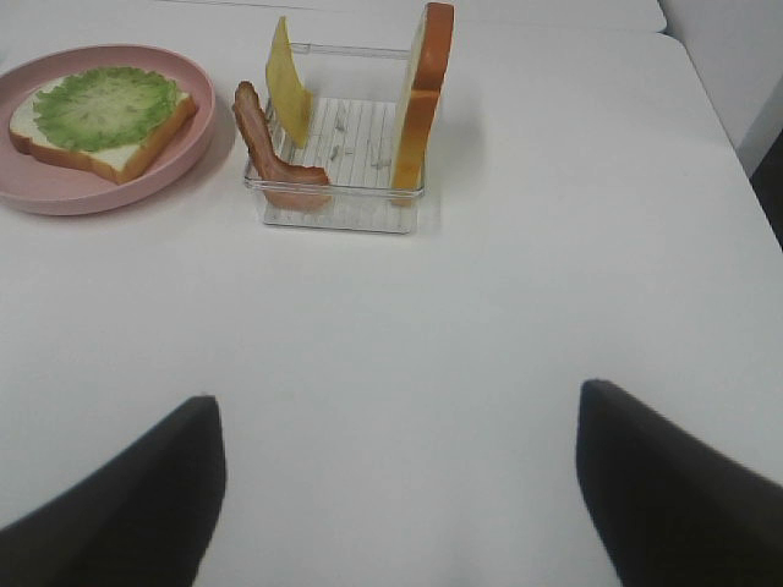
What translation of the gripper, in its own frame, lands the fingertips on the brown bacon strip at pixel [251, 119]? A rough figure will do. Left: 9 centimeters, up: 2 centimeters and forward: 35 centimeters.
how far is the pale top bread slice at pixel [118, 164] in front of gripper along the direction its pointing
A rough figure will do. 38 centimeters.
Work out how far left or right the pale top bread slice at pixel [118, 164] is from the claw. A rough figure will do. Left: 20 centimeters.
